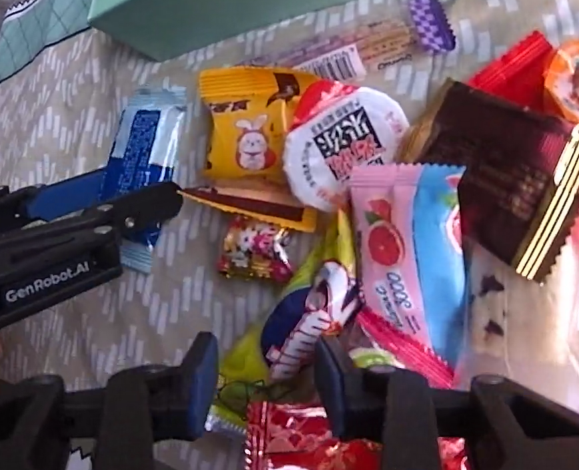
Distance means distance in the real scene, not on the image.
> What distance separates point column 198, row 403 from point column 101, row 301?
About 196mm.
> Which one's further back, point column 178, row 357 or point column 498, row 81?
Point column 178, row 357.
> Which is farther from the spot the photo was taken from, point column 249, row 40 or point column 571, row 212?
Point column 249, row 40.
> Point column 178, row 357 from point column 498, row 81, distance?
About 186mm.
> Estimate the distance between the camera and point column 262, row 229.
About 198mm.
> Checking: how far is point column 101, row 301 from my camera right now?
About 271mm.
